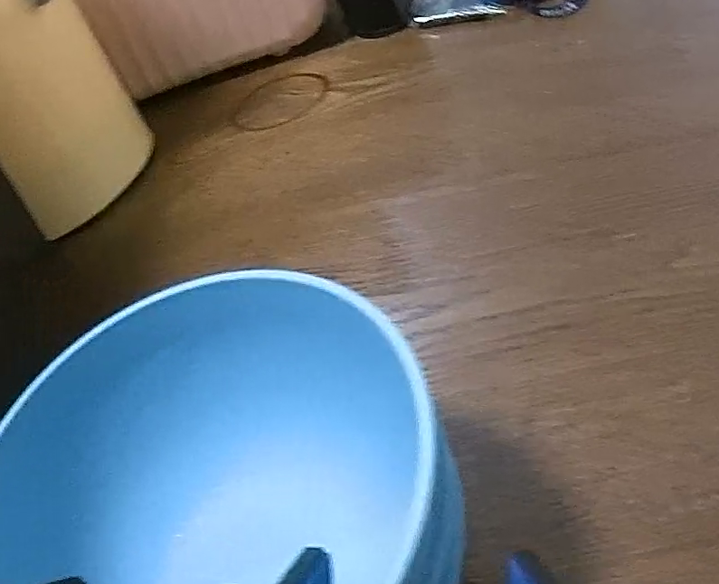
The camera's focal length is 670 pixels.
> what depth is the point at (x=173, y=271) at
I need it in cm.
Depth: 40.9 centimeters.
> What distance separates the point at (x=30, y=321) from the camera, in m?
Looks like 0.393 meters.
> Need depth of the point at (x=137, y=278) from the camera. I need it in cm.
Close to 41.6 centimeters.
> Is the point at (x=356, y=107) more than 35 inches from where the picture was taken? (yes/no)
no
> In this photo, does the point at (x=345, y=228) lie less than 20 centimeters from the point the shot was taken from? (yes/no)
no
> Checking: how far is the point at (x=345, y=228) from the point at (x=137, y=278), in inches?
5.5 inches
